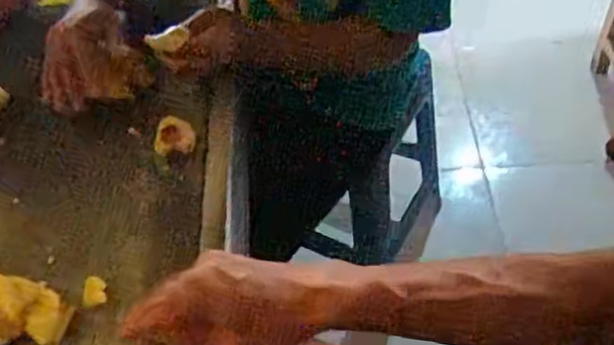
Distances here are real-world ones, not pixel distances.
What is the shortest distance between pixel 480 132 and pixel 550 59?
0.381m

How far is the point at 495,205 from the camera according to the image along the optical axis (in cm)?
155.7

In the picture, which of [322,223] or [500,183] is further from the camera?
[500,183]

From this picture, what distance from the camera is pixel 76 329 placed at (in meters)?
0.494

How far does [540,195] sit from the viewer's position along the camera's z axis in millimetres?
1555

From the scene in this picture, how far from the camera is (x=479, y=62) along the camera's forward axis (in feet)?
6.454

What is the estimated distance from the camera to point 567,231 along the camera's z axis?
1565 millimetres

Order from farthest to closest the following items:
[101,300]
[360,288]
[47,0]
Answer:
[47,0] > [101,300] > [360,288]

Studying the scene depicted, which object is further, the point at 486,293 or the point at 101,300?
the point at 101,300

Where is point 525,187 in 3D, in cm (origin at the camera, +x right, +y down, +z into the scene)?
(56.3, 3.9, 155.2)

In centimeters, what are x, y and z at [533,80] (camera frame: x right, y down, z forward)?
(72.3, -29.3, 192.0)

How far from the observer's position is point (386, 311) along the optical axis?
430 mm

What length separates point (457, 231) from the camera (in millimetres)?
1570

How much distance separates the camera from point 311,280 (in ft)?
1.402

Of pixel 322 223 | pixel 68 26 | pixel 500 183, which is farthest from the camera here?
pixel 500 183

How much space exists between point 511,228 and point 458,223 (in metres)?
0.140

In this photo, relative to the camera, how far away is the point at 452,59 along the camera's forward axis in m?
1.931

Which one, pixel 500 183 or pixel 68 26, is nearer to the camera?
pixel 68 26

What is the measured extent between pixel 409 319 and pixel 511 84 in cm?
169.3

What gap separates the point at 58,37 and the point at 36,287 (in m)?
0.317

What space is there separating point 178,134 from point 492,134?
52.11 inches

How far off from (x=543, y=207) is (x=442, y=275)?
1.234 metres

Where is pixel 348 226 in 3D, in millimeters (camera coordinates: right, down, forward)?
(85, 109, 1223)
